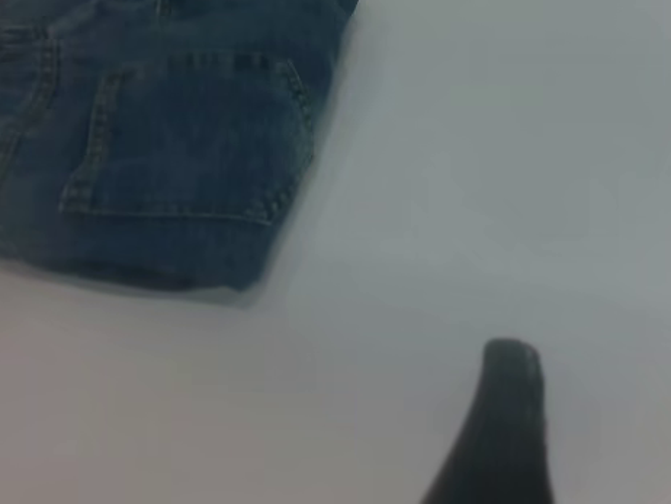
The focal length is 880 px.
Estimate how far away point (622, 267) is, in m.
0.508
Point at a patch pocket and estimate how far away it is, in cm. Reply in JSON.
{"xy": [167, 129], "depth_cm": 50.5}
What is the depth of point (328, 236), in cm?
51.2
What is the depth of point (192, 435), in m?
0.436
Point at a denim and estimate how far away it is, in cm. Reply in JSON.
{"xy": [161, 61], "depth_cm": 53.3}
